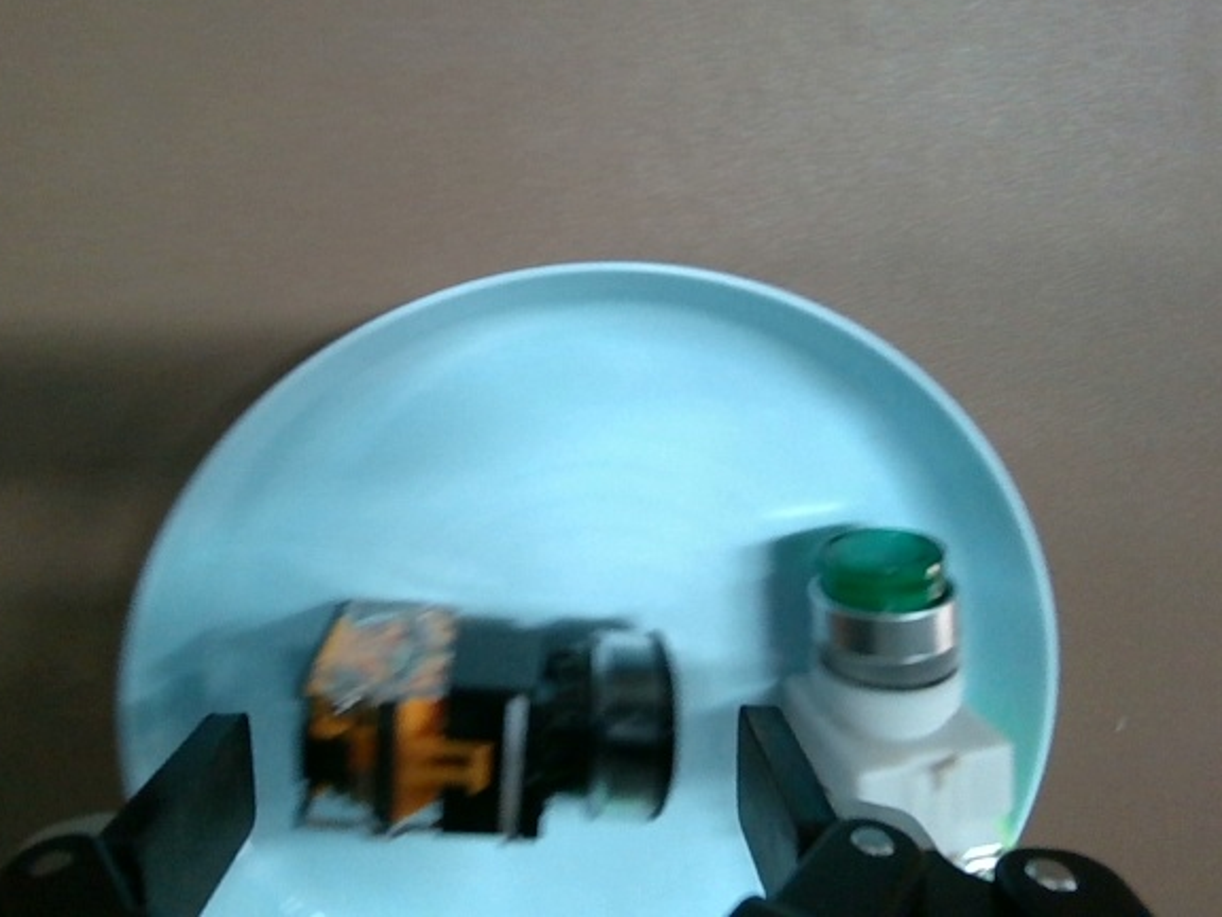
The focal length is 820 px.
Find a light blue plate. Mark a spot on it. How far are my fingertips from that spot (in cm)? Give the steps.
Where the fingertips would meet: at (501, 726), depth: about 16.4 cm
Light blue plate: at (626, 440), depth: about 16.5 cm
Ahead = object depth - fingertip depth = 16.5 - 16.4 = 0.1 cm
Right of the fingertips: about 2.5 cm
Down from the fingertips: about -5.7 cm
Total distance = sqrt(ahead^2 + right^2 + down^2) = sqrt(0.1^2 + 2.5^2 + (-5.7)^2) = 6.2 cm
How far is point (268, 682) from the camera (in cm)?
16.8
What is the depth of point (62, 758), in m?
0.17
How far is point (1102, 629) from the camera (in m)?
0.19
